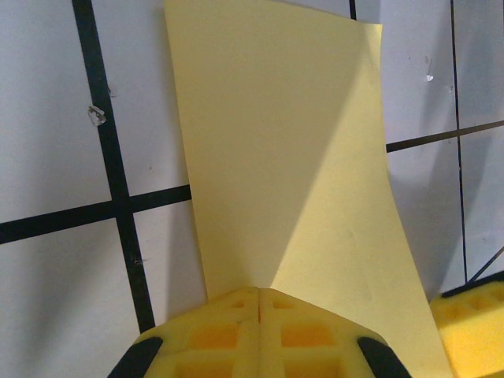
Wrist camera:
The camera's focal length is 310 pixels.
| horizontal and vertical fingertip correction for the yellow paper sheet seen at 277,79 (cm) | right by 1, then up by 6 |
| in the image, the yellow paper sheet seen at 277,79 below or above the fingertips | above |
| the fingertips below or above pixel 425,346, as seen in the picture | above |
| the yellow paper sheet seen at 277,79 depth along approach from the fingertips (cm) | 4 |
